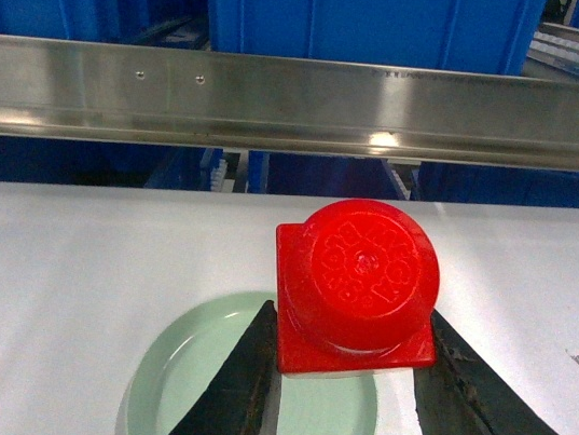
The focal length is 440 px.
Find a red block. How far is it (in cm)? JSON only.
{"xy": [355, 286], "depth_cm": 7.4}
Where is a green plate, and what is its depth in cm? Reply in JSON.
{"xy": [185, 380], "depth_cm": 32.9}
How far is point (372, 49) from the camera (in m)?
0.41
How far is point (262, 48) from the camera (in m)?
0.41
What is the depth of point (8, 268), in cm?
40.6
